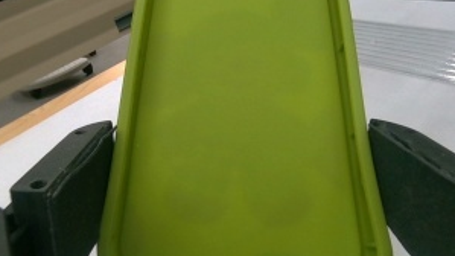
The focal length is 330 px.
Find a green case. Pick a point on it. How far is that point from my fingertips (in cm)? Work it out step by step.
Where the fingertips would meet: at (233, 142), depth ≈ 11.4 cm
Green case: at (244, 218), depth ≈ 8.5 cm
Forward = object depth − fingertip depth = 8.5 − 11.4 = -2.9 cm
Right of the fingertips ≈ 0.0 cm
Down from the fingertips ≈ 1.8 cm
Total distance = √(forward² + right² + down²) = √((-2.9)² + 0.0² + 1.8²) = 3.4 cm
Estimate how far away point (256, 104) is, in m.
0.097
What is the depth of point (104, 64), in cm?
210.3
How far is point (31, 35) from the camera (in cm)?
128.7
